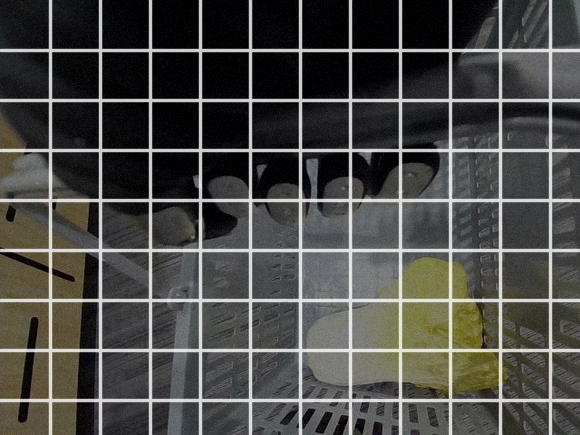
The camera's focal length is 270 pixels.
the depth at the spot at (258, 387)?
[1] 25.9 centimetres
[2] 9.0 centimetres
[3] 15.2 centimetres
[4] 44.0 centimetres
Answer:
1
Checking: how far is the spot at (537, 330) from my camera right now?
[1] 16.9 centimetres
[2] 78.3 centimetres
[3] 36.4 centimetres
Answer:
1
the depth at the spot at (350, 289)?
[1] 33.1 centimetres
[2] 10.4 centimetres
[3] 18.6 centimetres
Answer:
1
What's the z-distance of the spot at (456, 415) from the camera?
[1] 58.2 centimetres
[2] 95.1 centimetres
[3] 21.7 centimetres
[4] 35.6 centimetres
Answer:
3
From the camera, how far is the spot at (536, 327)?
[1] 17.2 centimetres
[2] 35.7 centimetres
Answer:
1
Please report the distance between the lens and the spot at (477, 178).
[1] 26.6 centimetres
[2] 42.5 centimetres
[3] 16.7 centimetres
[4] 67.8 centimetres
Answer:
1
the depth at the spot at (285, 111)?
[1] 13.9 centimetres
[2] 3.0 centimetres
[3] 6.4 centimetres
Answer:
3
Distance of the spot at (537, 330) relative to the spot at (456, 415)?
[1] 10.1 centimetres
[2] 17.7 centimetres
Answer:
1
